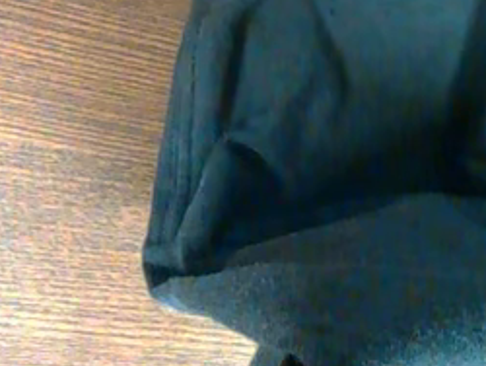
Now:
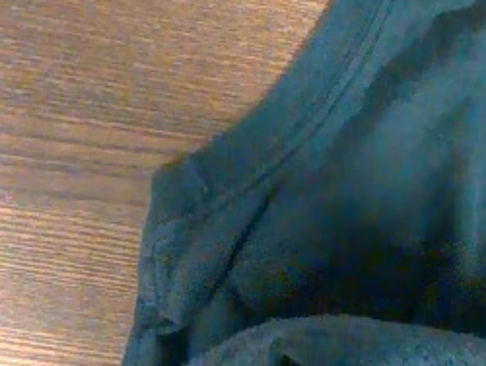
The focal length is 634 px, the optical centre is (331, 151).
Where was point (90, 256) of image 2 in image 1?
out of view
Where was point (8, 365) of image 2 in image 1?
[40, 39]
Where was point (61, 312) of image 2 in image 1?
out of view
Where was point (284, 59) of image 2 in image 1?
out of view
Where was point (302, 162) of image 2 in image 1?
out of view
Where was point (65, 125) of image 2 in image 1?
out of view
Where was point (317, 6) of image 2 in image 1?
out of view
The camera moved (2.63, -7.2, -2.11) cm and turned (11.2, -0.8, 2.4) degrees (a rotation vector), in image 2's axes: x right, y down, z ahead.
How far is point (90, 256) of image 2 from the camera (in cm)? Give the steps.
In image 1: out of view, so can't triangulate
Depth by eye ≈ 24.5 cm
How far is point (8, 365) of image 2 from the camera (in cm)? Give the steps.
In image 1: (40, 39)
Lens distortion: small
Corrected for the turn = (40, 39) rotated by (-11.2, 0.8, -2.4) degrees = (53, 176)
Parallax in y = 176 − 365 = -189 px
Pixels from centre = 176 − 151 = 25 px
Depth = (focal length × move down − pixels from centre × move ahead) / parallax = (634 × (-7.2) − 25 × (-2.11)) / (-189) = (-4564.8 − (-52.75)) / (-189) = -4512.05 / (-189) = 23.9 cm
